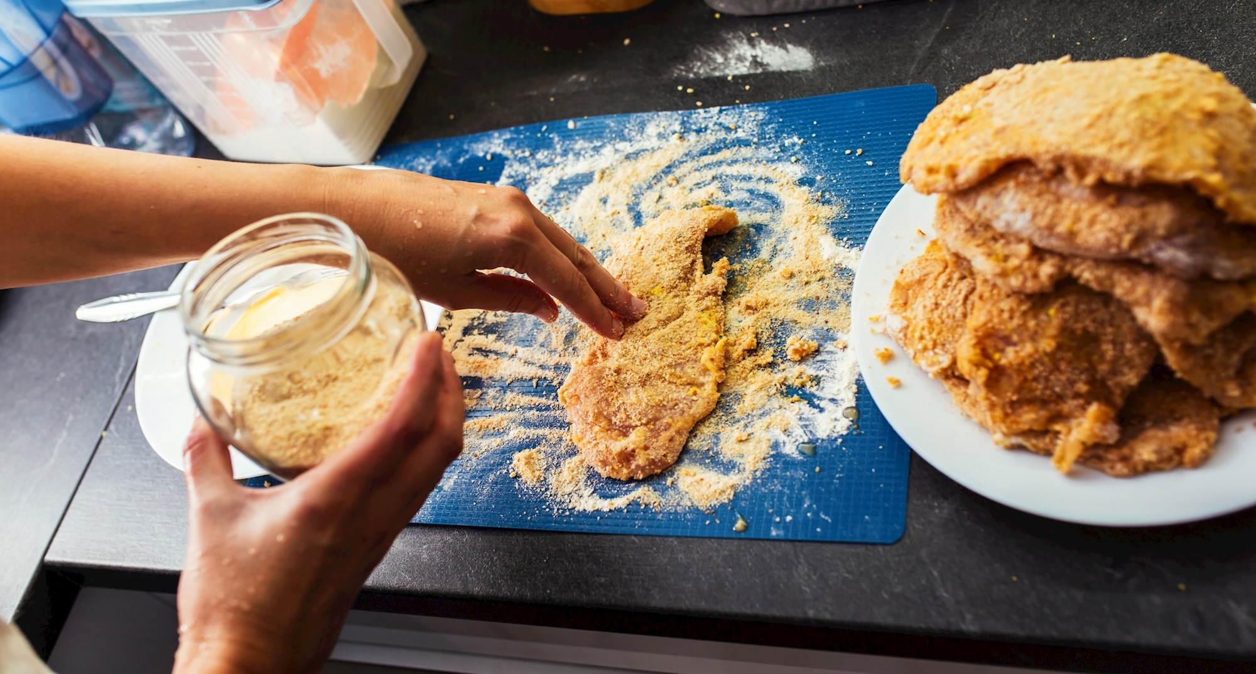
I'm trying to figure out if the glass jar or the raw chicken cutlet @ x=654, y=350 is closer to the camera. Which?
glass jar
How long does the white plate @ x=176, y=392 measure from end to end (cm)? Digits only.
21.2
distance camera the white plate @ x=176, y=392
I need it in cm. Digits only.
59.7
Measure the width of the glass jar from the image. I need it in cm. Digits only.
9.1
